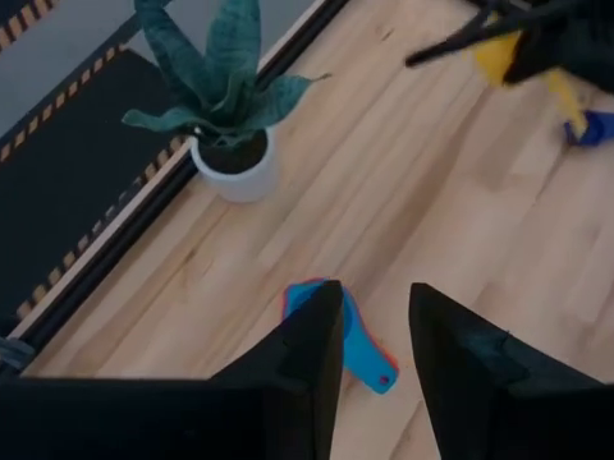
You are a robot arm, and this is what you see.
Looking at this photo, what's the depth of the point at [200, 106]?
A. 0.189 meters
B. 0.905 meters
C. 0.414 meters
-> C
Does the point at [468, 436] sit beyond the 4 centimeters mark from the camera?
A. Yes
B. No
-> A
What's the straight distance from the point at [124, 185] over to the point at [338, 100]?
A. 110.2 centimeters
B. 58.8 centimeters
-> A
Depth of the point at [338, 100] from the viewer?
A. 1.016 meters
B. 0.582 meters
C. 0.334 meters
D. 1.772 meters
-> B
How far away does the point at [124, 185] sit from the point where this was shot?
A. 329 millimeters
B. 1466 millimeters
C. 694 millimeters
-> B
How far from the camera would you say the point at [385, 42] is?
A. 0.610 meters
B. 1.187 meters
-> A
